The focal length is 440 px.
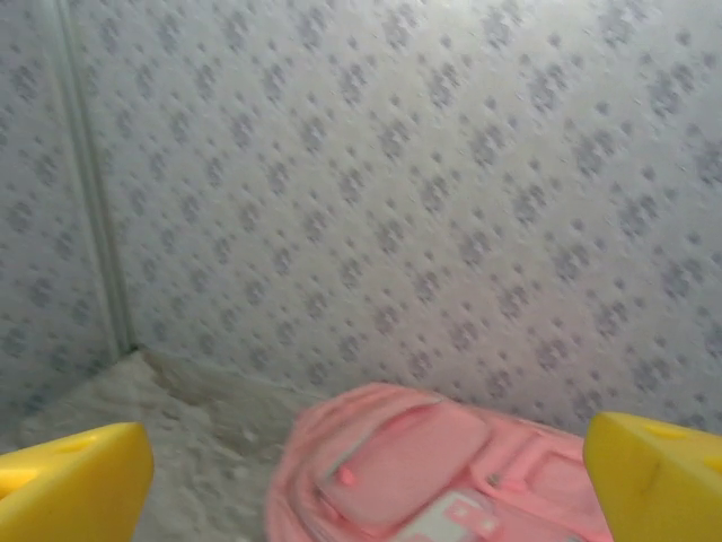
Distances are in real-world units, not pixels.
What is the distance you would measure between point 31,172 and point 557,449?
84.7cm

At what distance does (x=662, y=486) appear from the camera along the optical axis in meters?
0.07

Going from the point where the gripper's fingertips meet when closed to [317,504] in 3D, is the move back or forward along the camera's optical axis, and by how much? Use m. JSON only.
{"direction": "forward", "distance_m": 0.389}

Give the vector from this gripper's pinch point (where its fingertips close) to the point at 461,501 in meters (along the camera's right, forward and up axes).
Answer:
(0.101, 0.354, -0.200)

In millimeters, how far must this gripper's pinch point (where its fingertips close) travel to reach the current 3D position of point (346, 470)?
450

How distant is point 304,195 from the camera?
0.64 m

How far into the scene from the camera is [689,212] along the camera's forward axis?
47.0 cm

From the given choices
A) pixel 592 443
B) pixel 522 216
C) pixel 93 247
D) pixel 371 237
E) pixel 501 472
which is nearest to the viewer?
pixel 592 443

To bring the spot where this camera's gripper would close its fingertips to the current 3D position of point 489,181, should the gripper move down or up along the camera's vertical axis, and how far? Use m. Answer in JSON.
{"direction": "up", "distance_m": 0.146}

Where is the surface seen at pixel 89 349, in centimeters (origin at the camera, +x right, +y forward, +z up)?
(-52.2, 83.5, -14.9)

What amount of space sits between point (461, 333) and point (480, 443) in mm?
152

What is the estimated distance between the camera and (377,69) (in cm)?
54.2

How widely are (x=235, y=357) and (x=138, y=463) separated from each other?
2.467ft

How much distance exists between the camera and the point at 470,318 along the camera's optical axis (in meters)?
0.61

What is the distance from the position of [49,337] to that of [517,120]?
81.7cm

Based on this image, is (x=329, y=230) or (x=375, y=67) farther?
(x=329, y=230)

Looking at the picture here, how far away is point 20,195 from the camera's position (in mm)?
679

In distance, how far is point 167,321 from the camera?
84.6 centimetres

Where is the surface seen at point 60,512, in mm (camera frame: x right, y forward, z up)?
(-47, 68, -38)

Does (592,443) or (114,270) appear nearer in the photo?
(592,443)

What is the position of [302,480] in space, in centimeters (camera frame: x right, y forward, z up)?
(-7.1, 51.9, -24.7)

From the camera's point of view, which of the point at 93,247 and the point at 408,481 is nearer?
the point at 408,481

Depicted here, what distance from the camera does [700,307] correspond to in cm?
49.7

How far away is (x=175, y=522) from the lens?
0.52 metres

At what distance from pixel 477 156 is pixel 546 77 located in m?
0.11

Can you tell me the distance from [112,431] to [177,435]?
2.125 ft

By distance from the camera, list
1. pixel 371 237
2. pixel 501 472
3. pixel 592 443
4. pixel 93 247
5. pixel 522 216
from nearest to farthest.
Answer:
pixel 592 443 < pixel 501 472 < pixel 522 216 < pixel 371 237 < pixel 93 247
